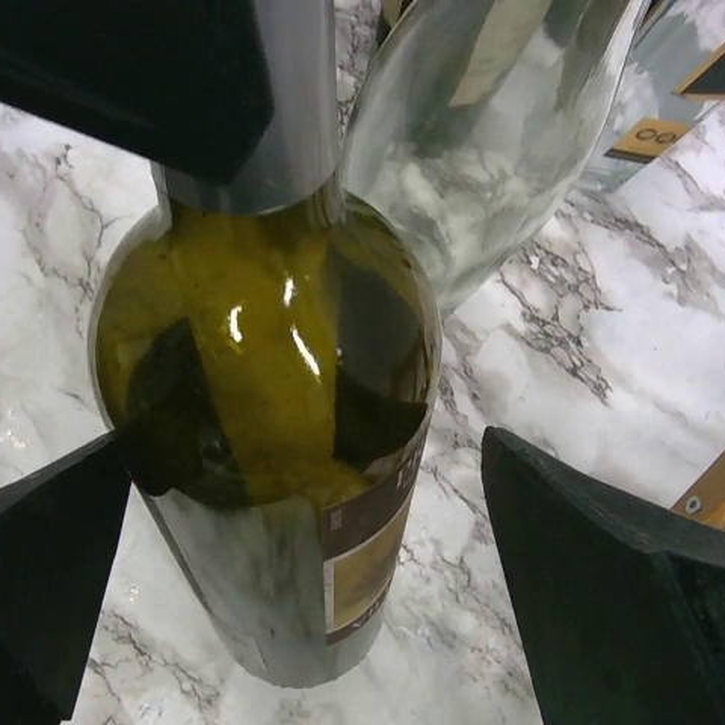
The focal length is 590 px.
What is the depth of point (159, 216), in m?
0.099
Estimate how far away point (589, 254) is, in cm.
35.4
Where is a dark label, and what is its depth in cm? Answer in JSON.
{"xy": [361, 529], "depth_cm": 12.5}
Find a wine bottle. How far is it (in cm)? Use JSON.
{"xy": [268, 328], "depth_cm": 9.5}
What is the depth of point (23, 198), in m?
0.326
